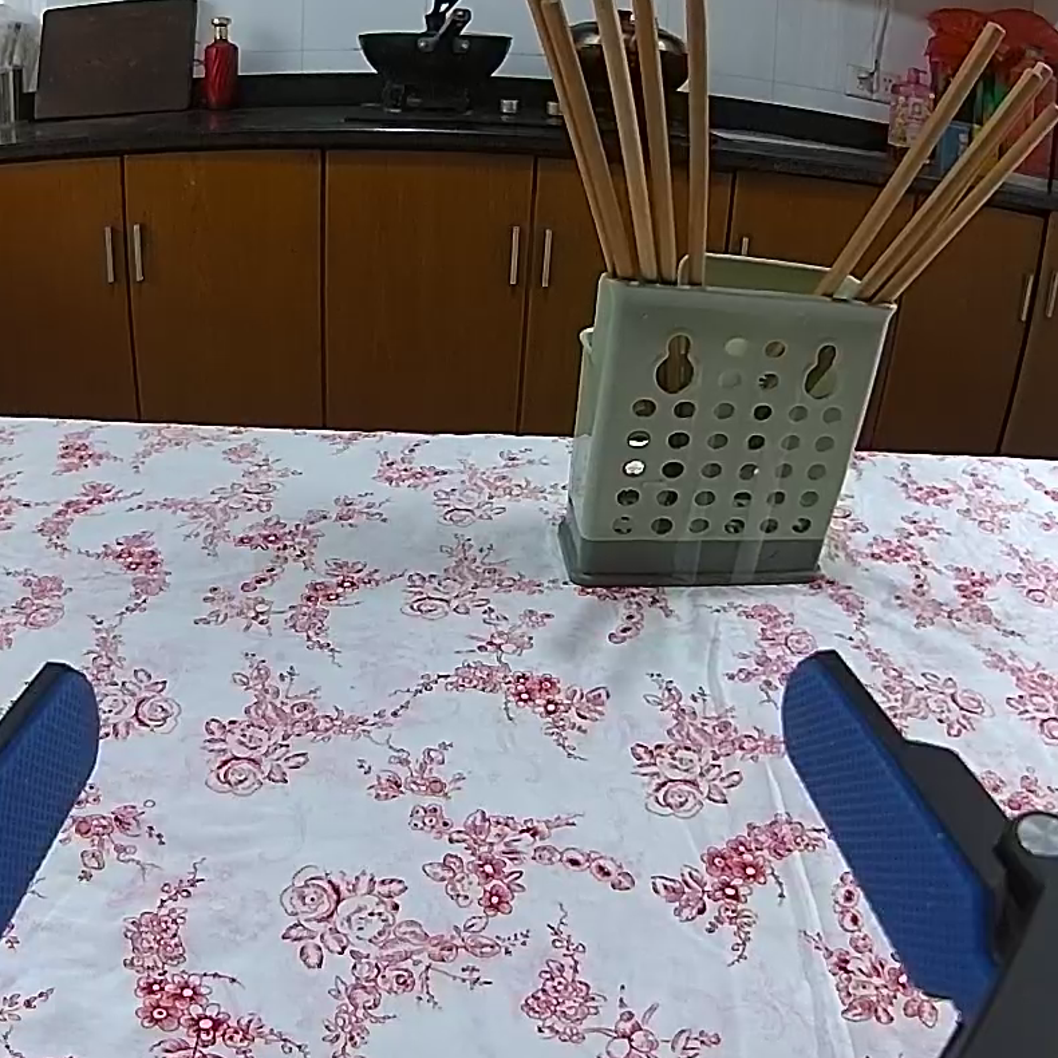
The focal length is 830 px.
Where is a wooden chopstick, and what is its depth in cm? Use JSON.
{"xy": [843, 268], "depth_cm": 30.4}
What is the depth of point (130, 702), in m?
0.278
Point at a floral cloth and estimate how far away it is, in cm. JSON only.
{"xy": [441, 920], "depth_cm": 20.5}
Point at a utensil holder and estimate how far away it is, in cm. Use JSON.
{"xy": [723, 401], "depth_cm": 33.2}
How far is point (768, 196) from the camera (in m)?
1.427
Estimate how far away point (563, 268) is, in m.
1.479
